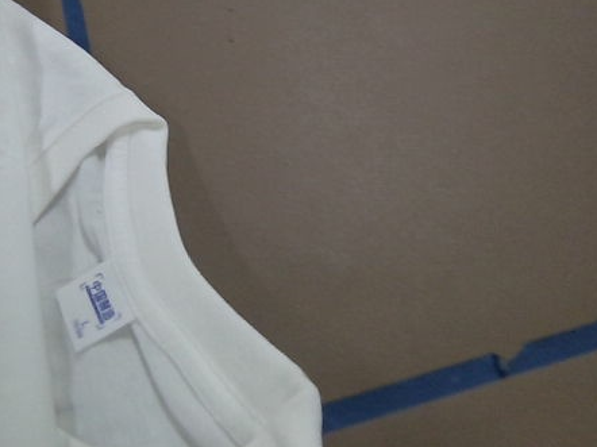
The range from the camera to the spot at pixel 420,99 is 28.9 cm.
Depth comparison of the spot at pixel 68,292 and the spot at pixel 210,85: the farther is the spot at pixel 210,85.
The range from the camera to the spot at pixel 503,417 is 22.2 cm.
The distance between the camera and the spot at pixel 142,427 comes out to 20.9 cm.
The z-distance from the camera to the spot at pixel 457,174 is 27.0 cm.
